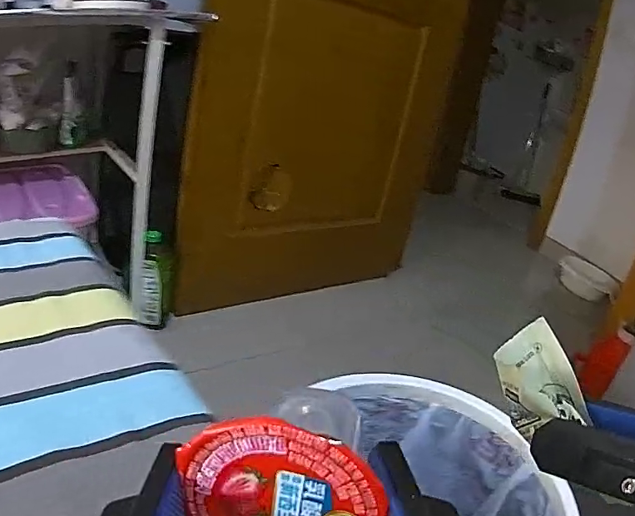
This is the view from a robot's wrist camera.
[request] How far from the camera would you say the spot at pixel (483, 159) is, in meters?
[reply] That's 3.187 meters.
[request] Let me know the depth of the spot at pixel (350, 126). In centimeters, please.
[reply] 131.1 centimeters from the camera.
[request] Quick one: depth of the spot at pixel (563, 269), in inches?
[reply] The depth is 81.5 inches.
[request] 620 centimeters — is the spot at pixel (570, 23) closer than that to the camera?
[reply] Yes
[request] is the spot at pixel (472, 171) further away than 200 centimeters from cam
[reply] Yes
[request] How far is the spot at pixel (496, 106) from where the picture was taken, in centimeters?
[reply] 305.3 centimeters or so.
